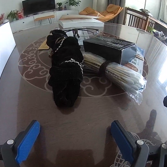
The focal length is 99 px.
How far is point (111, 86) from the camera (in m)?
0.16
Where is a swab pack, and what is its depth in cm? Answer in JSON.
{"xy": [118, 76], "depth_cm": 13.9}
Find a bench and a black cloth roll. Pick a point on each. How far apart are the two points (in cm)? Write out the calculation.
Bench: pixel (44, 17), depth ≈ 183.3 cm
Black cloth roll: pixel (66, 70), depth ≈ 12.5 cm
Offset in the image plane ≈ 203.3 cm
Depth offset = 183.3 - 12.5 = 170.8 cm
Straight-line distance = √(offset in the image plane² + depth offset²) = √(203.3² + 170.8²) = 265.5 cm
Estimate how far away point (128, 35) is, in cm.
35.7
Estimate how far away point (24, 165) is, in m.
0.09
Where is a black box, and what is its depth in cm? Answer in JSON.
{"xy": [110, 47], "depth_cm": 14.5}
